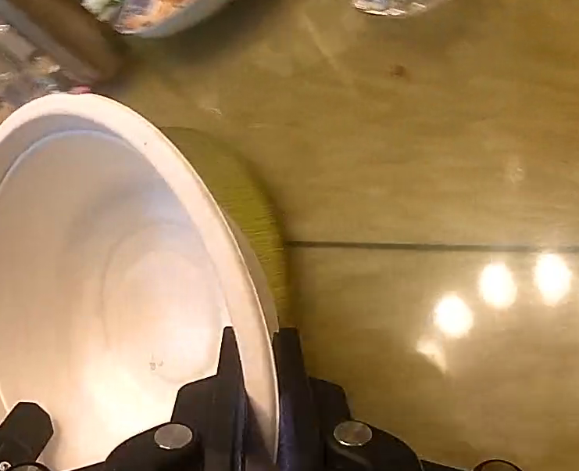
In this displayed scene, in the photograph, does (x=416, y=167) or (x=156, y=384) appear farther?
(x=416, y=167)

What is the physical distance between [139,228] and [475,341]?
134 millimetres

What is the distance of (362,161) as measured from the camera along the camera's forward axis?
0.243 meters

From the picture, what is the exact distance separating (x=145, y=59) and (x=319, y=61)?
20.9 centimetres

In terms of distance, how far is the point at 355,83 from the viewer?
270 mm

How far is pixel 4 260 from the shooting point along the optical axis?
16.5cm

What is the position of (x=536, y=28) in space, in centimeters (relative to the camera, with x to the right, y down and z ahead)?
(13.5, -10.9, 21.8)

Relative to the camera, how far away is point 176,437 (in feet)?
0.251

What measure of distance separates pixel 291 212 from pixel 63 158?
129 millimetres

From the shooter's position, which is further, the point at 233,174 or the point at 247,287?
the point at 233,174

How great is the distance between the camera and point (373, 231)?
0.222 m

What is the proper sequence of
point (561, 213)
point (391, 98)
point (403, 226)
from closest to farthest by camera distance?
1. point (561, 213)
2. point (403, 226)
3. point (391, 98)

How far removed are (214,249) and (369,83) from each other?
0.195m

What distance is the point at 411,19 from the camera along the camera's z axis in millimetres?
270

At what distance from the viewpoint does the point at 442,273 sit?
195 millimetres

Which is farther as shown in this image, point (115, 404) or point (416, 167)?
point (416, 167)

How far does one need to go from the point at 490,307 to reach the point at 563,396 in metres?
0.047

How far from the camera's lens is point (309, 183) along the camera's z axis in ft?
0.839

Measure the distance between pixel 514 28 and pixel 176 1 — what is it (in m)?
0.308

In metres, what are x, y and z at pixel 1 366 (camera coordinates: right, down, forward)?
(-0.114, 0.054, 0.163)

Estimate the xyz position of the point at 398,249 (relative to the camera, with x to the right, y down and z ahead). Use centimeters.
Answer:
(4.9, 0.6, 21.0)

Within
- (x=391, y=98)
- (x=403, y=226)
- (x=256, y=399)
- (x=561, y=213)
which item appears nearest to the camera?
(x=256, y=399)

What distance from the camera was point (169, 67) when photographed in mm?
390
